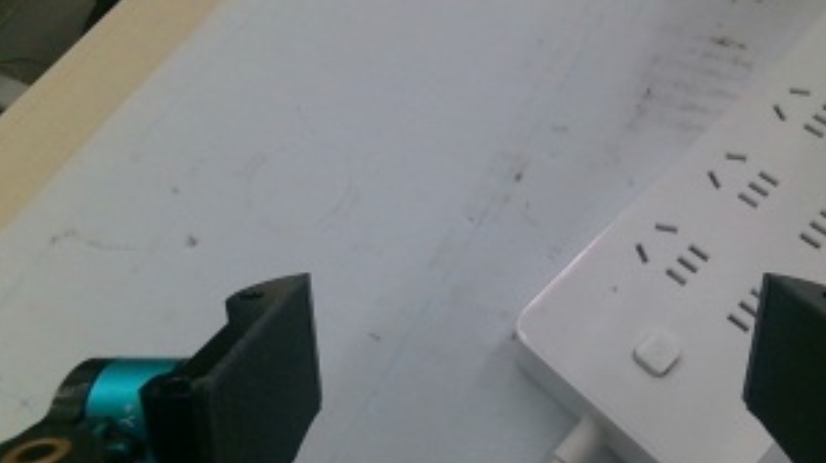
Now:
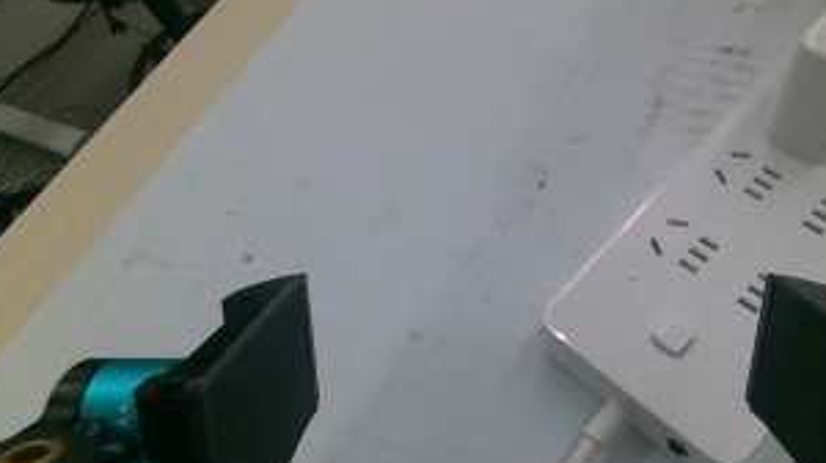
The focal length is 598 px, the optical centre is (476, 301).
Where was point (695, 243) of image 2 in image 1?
[684, 252]
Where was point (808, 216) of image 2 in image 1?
[805, 228]
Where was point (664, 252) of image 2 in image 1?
[651, 259]
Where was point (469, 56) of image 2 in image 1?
[446, 30]
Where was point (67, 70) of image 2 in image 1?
[15, 18]
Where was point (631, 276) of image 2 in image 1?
[614, 285]
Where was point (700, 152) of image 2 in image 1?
[693, 152]
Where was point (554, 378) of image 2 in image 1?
[525, 391]
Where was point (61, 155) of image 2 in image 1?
[6, 111]
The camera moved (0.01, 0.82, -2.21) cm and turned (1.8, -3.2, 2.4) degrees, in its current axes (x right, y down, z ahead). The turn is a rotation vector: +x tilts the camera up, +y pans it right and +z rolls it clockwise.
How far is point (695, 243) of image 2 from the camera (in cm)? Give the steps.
In image 1: (684, 252)
Lens distortion: small
Without the rotation = (684, 252) rotated by (-1.8, 3.2, -2.4) degrees = (720, 260)
Shift in x = 720 - 695 = 25 px
Pixels from centre = 720 - 476 = 244 px
Depth = (focal length * move right - pixels from centre * move ahead) / shift = (598 * 0.01 - 244 * (-2.21)) / 25 = (5.98 - (-539.24)) / 25 = 545.22 / 25 = 21.8 cm
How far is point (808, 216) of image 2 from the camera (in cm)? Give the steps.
In image 1: (805, 228)
Lens distortion: small
Without the rotation = (805, 228) rotated by (-1.8, 3.2, -2.4) degrees = (845, 230)
Shift in x = 845 - 808 = 37 px
Pixels from centre = 845 - 476 = 369 px
Depth = (focal length * move right - pixels from centre * move ahead) / shift = (598 * 0.01 - 369 * (-2.21)) / 37 = (5.98 - (-815.49)) / 37 = 821.47 / 37 = 22.2 cm
